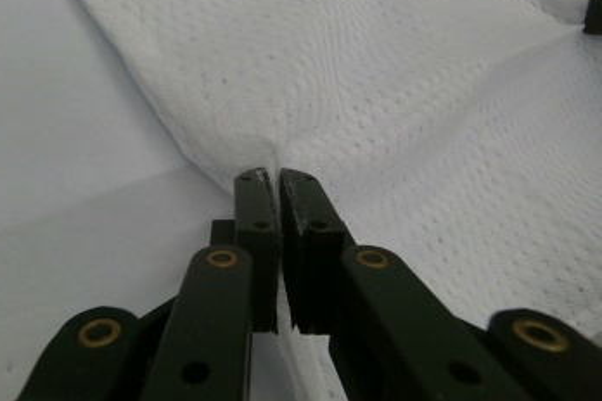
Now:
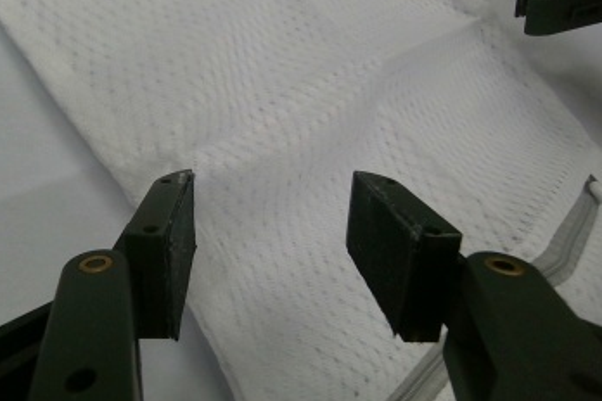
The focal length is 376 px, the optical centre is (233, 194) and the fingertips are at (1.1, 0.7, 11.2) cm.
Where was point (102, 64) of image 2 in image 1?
[191, 46]
